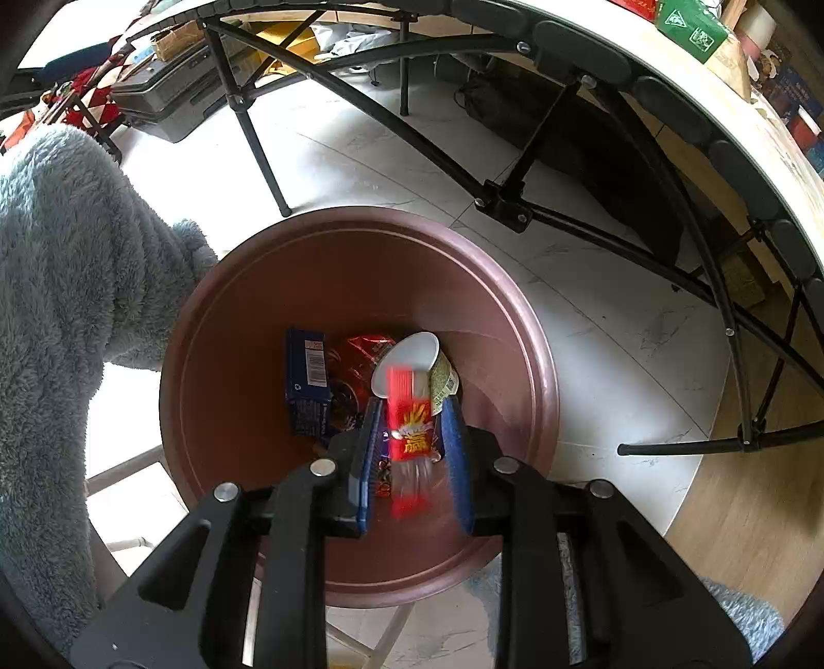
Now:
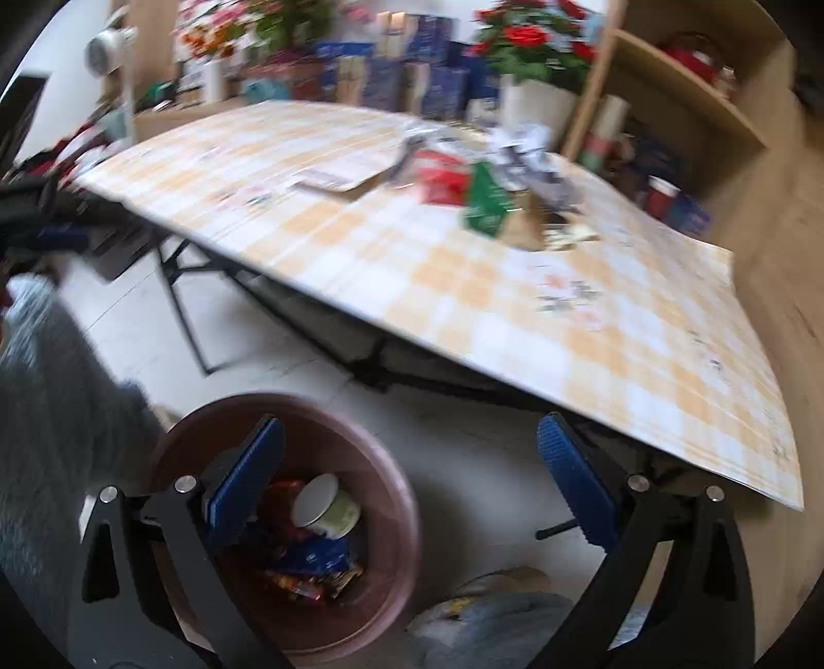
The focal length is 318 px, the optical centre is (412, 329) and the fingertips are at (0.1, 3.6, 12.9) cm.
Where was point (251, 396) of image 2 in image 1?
[349, 209]
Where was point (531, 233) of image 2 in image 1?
[743, 74]
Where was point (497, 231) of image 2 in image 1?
[710, 54]
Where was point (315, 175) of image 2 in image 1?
out of view
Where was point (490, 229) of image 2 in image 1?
[702, 49]
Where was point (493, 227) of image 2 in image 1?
[706, 46]
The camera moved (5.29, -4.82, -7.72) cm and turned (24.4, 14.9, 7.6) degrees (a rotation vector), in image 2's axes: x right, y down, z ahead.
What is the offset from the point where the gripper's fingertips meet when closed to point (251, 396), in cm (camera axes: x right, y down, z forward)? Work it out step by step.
In image 1: (349, 209)
Lens distortion: too large to triangulate
Depth by eye ≈ 27.6 cm
Right of the camera ≈ -15.7 cm
Down from the camera ≈ 6.5 cm
Offset = (right, down, depth) − fingertips = (-15.7, 6.5, 27.6) − (0.1, 3.6, 12.9) = (-15.8, 2.9, 14.7) cm
Between the fingers? no
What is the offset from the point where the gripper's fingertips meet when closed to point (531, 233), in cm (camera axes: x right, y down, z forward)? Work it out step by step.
In image 1: (743, 74)
Lens distortion: too large to triangulate
Depth by eye ≈ 23.3 cm
Right of the camera ≈ 9.5 cm
Down from the camera ≈ -7.7 cm
Offset = (right, down, depth) − fingertips = (9.5, -7.7, 23.3) − (0.1, 3.6, 12.9) = (9.4, -11.3, 10.4) cm
Between the fingers? no
